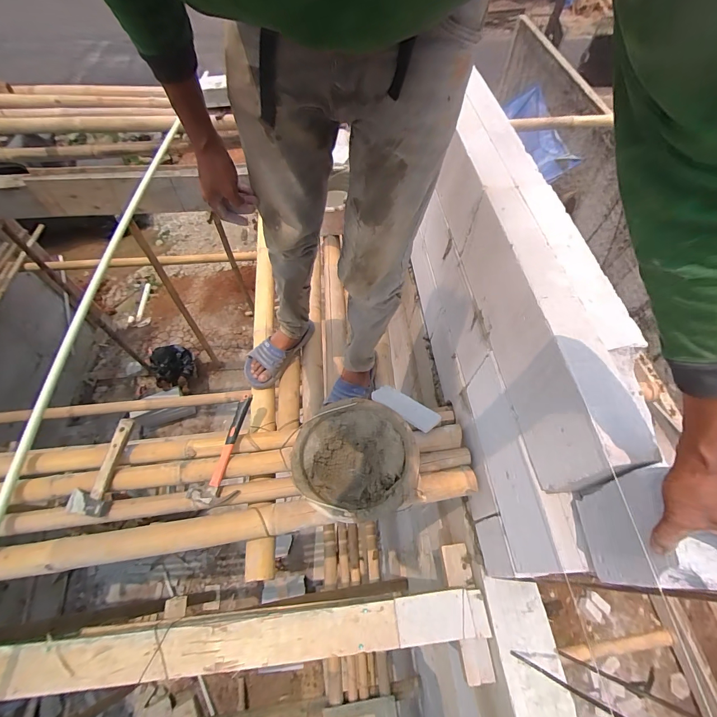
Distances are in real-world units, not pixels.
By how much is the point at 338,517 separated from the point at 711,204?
2.137ft

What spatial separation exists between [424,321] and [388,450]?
0.72 metres

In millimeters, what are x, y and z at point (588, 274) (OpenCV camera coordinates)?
(416, -151, 632)

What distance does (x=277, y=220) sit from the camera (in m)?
0.69

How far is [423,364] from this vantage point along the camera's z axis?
1429 millimetres

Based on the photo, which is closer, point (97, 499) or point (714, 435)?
point (714, 435)

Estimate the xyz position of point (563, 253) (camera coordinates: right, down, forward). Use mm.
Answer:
(386, -198, 658)

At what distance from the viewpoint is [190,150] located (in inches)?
76.68

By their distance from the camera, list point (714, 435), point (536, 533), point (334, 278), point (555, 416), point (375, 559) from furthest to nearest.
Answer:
point (375, 559) > point (334, 278) > point (536, 533) > point (555, 416) > point (714, 435)

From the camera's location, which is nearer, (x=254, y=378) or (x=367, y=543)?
(x=254, y=378)

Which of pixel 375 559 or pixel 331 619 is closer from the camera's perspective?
pixel 331 619

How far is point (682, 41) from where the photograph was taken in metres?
0.18

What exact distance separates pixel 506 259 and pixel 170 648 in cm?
115.3

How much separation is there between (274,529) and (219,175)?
28.71 inches

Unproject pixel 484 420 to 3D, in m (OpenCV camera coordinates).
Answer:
(0.301, 0.150, 0.839)

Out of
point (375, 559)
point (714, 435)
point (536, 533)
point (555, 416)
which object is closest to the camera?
point (714, 435)

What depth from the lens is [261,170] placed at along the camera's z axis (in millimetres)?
625

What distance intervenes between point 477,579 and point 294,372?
2.559 ft

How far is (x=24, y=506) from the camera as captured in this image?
0.81 meters

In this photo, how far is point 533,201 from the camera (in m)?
0.74

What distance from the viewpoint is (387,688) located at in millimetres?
1851

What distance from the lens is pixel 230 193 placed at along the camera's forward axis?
1.951 ft

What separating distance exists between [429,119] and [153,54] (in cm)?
36.3
